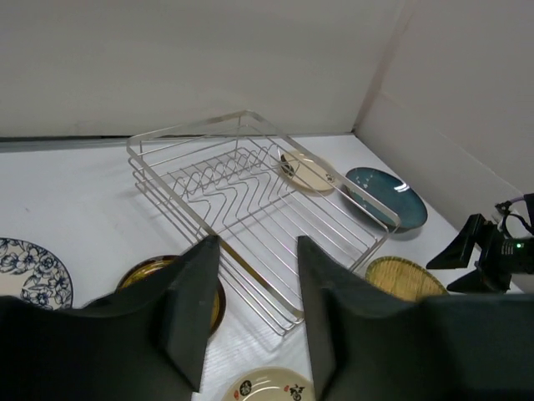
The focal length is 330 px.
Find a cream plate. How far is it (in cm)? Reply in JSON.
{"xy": [299, 169], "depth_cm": 80.4}
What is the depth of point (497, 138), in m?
0.75
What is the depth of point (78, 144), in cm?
64.5
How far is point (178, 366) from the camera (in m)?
0.09
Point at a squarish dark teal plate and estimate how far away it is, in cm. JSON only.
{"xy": [394, 192], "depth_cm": 82.8}
